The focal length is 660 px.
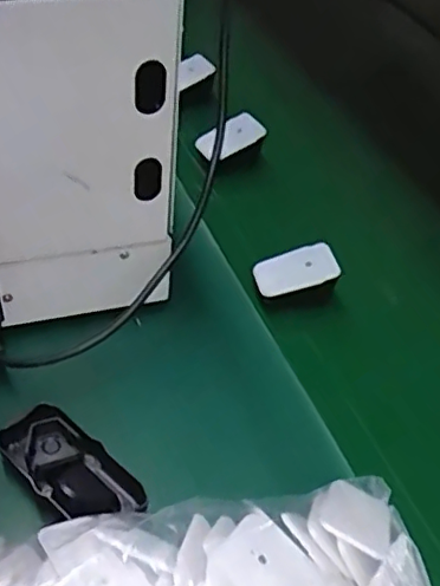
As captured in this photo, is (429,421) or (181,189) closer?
(181,189)

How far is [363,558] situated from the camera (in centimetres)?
37.1

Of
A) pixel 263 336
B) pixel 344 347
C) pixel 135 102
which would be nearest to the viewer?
pixel 135 102

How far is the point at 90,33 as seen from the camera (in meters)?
0.390

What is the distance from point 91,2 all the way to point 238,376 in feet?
1.048

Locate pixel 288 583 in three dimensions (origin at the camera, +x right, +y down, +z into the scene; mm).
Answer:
(38, 157, 341)

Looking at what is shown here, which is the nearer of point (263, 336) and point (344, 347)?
point (263, 336)

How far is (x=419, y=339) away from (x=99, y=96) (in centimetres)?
40.2

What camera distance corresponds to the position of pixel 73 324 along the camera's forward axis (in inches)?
20.95

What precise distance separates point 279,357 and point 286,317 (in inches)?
1.41

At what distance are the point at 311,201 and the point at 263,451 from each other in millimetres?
302

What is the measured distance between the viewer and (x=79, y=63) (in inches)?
15.84

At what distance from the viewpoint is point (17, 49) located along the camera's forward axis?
0.383 m

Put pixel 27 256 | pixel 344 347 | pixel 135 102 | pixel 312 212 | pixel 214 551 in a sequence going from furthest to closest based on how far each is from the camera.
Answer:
pixel 312 212, pixel 344 347, pixel 27 256, pixel 135 102, pixel 214 551

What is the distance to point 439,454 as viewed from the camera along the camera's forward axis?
670 mm

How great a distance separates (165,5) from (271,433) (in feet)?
1.137

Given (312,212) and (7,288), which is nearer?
(7,288)

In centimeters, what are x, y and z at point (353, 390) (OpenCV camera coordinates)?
(13.2, 9.9, 66.0)

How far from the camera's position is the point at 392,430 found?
2.196 ft

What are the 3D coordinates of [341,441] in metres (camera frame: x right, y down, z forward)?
(0.119, 0.147, 0.642)

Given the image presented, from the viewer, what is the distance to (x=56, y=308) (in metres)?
0.524

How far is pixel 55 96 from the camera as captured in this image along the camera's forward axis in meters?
0.413

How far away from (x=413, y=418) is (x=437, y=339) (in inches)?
3.24
